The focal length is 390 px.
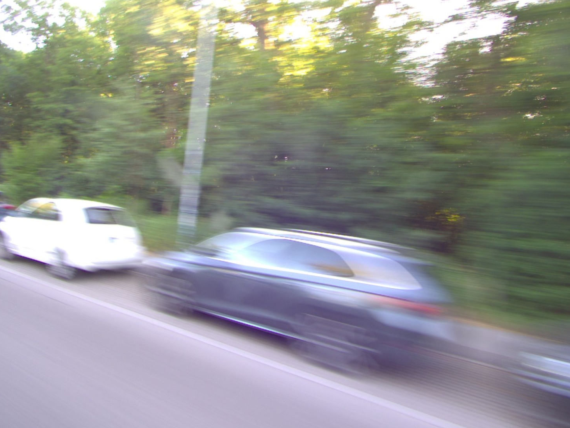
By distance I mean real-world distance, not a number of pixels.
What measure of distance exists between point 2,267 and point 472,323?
9.65 meters

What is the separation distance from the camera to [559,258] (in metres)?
7.48

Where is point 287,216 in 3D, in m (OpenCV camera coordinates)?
(0.07, 0.06, 10.12)

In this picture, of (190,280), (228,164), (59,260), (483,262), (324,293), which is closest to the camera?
(324,293)

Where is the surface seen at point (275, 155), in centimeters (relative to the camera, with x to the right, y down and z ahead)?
(-33, -187, 1286)

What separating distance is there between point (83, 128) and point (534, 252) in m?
27.2

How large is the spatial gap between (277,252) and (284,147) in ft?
20.4

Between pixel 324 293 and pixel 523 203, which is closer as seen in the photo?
pixel 324 293

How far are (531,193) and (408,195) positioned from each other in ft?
7.93

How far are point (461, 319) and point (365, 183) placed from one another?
378 centimetres

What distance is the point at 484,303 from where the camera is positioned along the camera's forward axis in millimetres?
7822

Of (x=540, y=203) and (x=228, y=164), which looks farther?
(x=228, y=164)

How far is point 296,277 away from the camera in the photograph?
4699 mm

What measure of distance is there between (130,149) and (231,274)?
33.6 feet

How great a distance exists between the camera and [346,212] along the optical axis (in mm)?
9572

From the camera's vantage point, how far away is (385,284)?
4.25 meters

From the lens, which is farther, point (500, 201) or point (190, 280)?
point (500, 201)

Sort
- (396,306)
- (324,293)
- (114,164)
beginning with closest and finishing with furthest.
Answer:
(396,306) → (324,293) → (114,164)

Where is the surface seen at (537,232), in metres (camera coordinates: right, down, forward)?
(4.89, 0.35, 7.76)

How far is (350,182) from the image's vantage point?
37.9ft

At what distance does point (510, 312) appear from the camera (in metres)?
7.88

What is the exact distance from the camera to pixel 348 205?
9.48 meters

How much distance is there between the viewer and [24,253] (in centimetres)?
791
